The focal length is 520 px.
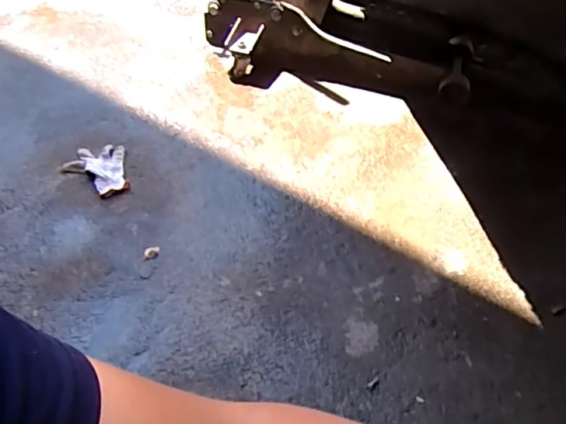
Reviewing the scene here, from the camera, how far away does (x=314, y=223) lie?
1.08m

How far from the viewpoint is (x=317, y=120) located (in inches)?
51.94

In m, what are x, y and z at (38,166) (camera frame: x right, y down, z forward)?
(-0.575, -0.107, 1.214)

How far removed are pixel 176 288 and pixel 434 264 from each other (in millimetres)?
503

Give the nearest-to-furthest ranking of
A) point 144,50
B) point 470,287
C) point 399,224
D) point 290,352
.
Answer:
point 290,352, point 470,287, point 399,224, point 144,50

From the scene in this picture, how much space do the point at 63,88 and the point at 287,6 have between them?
2.115ft

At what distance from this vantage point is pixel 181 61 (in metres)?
1.56

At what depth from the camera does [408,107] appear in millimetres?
1360

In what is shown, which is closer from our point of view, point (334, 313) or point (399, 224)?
point (334, 313)

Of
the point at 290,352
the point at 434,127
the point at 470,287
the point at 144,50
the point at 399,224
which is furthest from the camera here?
the point at 144,50

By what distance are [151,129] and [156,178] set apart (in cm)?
18.6

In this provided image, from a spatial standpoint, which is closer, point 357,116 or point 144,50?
point 357,116

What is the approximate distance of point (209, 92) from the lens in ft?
4.66

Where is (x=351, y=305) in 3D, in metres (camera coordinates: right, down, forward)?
(0.125, 0.172, 0.948)

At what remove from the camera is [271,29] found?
138.8cm

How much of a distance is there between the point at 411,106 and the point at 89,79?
89.7 centimetres

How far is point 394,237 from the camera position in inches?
41.72

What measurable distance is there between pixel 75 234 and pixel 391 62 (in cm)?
85.6

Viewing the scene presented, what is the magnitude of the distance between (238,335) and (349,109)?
0.69m

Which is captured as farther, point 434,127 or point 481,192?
point 434,127

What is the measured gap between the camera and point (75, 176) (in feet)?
3.85

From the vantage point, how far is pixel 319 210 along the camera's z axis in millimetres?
1112

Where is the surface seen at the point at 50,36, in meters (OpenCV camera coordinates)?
(-0.721, -0.544, 1.604)
